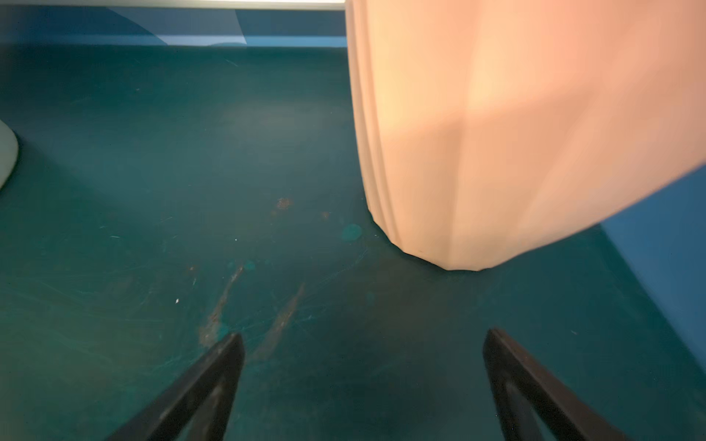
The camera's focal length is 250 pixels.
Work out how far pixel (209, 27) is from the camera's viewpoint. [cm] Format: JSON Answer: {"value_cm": 36.5}
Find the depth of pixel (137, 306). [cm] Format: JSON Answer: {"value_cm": 17.5}
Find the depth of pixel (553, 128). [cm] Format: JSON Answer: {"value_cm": 7.2}
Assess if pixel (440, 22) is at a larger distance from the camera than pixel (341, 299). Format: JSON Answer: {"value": false}
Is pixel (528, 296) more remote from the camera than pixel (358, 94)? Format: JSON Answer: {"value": true}
